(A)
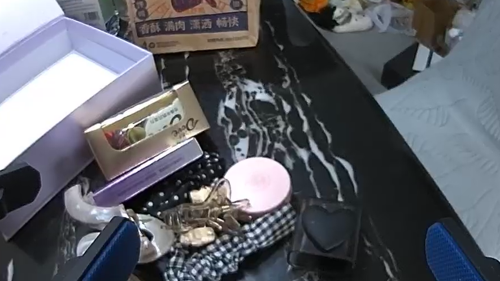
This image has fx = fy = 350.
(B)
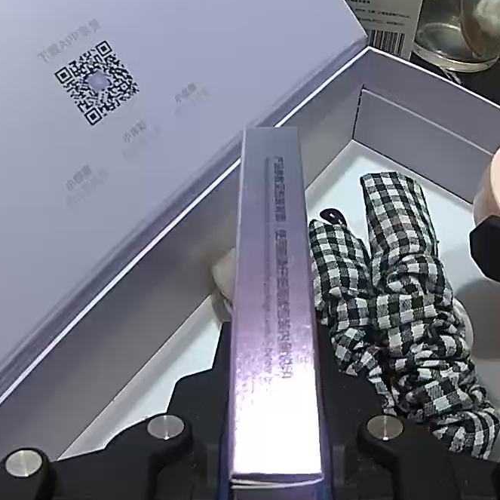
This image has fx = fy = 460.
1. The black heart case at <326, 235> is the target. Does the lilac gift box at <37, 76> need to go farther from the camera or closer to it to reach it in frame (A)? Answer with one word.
closer
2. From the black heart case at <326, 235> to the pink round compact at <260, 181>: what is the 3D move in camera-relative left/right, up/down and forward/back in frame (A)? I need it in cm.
left 4.3, up 2.6 and forward 4.6
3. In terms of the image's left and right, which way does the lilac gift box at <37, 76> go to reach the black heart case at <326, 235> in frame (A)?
right
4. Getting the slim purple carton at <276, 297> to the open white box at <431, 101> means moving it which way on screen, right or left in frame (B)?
right
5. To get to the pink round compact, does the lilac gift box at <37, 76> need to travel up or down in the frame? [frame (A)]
down
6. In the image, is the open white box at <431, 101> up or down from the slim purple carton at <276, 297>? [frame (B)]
up
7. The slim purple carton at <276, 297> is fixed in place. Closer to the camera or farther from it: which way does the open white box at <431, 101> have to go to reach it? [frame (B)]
closer
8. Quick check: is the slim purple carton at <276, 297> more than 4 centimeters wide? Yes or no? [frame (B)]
No.
